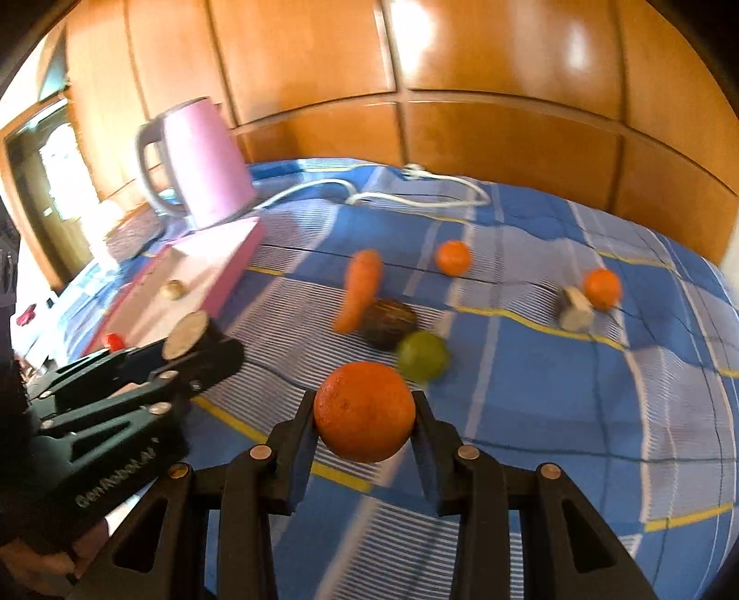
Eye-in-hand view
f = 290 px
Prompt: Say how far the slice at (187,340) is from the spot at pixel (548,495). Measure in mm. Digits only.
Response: 159

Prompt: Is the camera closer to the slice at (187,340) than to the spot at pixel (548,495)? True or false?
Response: False

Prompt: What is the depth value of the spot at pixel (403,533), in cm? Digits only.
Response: 11.4

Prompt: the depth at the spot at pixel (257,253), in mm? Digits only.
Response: 331

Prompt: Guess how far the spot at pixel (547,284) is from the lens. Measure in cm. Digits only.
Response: 23.0

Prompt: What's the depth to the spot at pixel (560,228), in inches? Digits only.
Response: 11.2

